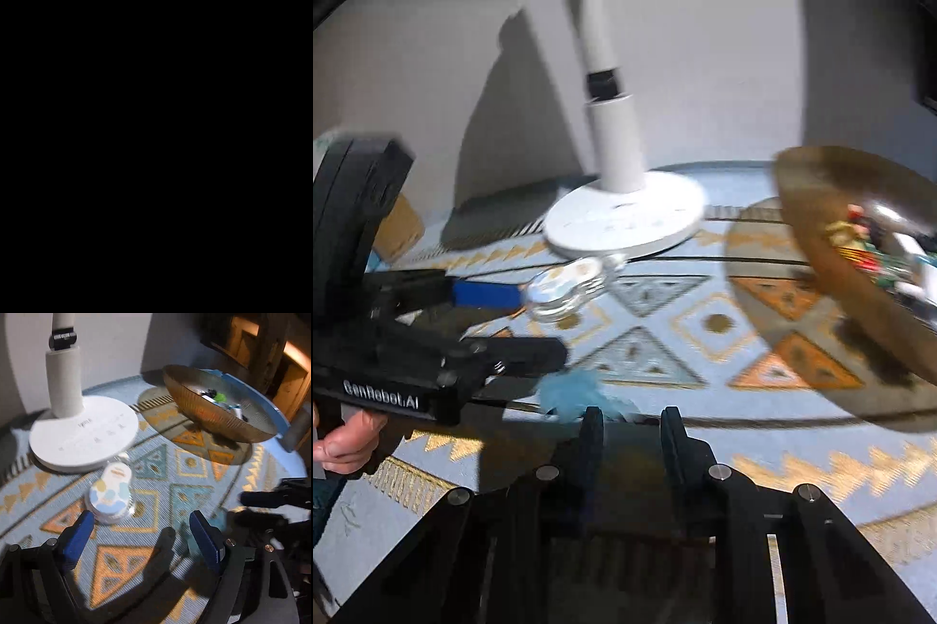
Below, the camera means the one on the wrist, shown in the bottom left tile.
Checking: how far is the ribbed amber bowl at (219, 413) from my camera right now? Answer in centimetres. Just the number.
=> 17.3
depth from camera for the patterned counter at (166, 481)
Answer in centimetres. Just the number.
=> 16.8
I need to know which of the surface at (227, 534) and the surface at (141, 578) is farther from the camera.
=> surface at (227, 534)
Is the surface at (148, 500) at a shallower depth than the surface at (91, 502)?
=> no
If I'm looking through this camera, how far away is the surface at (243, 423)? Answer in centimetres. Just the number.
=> 16.6
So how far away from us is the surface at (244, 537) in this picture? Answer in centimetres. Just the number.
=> 14.3
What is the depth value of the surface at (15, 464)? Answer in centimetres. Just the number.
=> 12.6
